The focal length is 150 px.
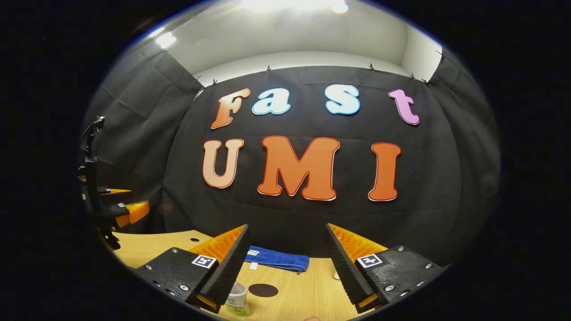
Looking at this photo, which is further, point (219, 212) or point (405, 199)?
point (219, 212)

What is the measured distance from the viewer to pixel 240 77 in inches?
39.66

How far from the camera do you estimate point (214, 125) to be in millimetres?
871

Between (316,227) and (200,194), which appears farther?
(200,194)

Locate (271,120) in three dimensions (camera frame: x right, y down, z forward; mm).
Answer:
(-81, -281, 770)

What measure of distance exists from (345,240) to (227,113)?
1023 mm

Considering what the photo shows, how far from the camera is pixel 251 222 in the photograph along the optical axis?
0.654 meters

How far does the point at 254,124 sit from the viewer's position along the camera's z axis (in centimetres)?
78.9

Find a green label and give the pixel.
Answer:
(237, 302)

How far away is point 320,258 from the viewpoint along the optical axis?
0.572m

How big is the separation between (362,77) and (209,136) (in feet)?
3.860

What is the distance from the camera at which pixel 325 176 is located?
0.615 meters

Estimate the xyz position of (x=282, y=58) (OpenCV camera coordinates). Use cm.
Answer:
(-3.8, -120.6, 105.8)

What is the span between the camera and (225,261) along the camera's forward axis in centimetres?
6.9

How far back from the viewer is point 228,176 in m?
0.732

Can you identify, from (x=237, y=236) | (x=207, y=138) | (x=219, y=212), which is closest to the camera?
(x=237, y=236)

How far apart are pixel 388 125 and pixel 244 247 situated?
0.831m

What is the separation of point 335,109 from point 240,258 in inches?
31.64
